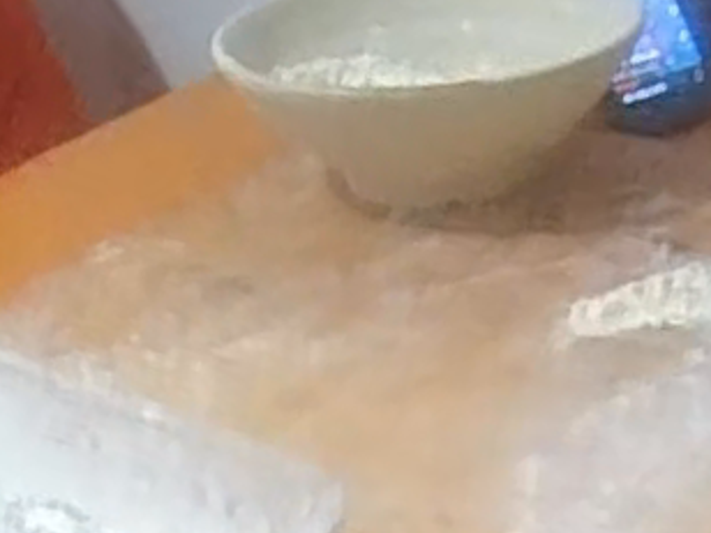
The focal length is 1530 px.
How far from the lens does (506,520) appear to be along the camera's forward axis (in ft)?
1.745

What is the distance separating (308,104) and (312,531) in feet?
1.011

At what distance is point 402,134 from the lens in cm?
72.7

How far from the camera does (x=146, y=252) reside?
2.470ft

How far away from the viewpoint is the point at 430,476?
0.563m

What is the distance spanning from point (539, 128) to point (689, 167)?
0.422 ft

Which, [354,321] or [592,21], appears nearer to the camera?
[354,321]

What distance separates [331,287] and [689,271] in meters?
0.162

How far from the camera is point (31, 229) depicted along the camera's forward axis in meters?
0.909

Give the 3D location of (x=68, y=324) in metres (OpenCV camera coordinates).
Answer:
(-0.133, 0.027, 0.709)

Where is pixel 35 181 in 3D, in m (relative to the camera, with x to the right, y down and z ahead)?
(-0.194, -0.052, 0.930)

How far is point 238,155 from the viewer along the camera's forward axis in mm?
950

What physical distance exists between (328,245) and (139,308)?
0.330 ft

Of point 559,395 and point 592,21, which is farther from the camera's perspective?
point 592,21

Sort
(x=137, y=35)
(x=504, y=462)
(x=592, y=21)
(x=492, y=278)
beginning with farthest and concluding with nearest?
1. (x=137, y=35)
2. (x=592, y=21)
3. (x=492, y=278)
4. (x=504, y=462)

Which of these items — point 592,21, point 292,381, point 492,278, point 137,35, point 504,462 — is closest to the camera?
point 504,462

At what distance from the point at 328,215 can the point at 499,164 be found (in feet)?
0.310

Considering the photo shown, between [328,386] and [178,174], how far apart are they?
35.8cm

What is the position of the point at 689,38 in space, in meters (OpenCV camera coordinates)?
(0.202, -0.138, 0.925)

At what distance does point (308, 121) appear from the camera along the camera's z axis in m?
0.727

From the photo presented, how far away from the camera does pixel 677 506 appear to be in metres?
0.526

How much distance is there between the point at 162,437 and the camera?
0.515 meters
